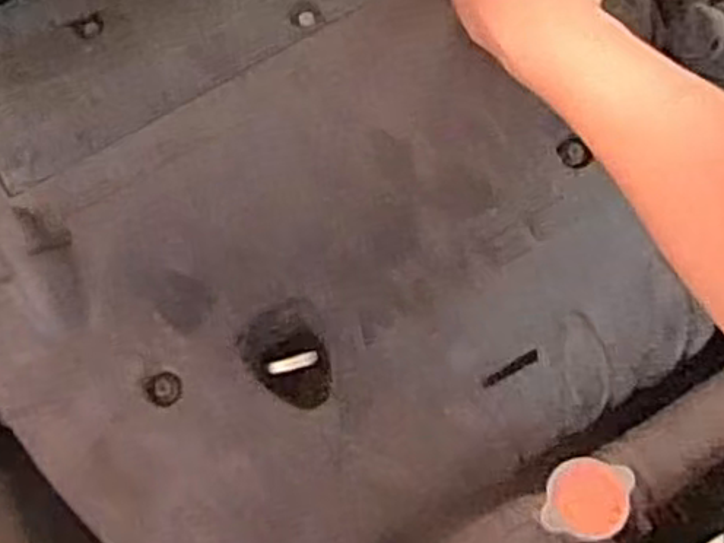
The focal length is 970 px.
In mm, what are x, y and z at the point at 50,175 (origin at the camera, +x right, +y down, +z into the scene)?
(-195, -60, 589)

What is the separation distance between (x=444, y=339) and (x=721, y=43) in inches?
9.42

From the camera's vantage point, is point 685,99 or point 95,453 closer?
point 685,99

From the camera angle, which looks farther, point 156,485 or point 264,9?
point 264,9

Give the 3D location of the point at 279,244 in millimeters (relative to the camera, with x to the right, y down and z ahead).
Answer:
(-51, -17, 580)

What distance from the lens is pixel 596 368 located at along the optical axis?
2.018ft

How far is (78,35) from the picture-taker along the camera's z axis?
62.0 cm

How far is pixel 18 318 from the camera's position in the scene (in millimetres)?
567

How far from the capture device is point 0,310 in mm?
569

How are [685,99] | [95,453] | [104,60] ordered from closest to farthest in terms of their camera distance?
[685,99] < [95,453] < [104,60]

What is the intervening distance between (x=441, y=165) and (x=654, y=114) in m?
0.17

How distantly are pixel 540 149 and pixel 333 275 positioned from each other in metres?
0.15

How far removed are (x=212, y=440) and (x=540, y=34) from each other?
0.29 m

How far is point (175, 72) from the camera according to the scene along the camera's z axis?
608 mm

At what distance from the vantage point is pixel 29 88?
1.984 feet

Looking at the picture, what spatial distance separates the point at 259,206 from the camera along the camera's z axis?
58.4cm

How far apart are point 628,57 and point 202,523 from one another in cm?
34.6

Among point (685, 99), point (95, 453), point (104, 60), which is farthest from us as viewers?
point (104, 60)

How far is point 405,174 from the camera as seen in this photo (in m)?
0.60

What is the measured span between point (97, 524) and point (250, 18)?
0.32m

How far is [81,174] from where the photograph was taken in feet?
1.94

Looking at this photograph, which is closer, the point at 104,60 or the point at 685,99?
the point at 685,99

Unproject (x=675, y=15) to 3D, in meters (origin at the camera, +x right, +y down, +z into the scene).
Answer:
(0.185, -0.154, 0.585)
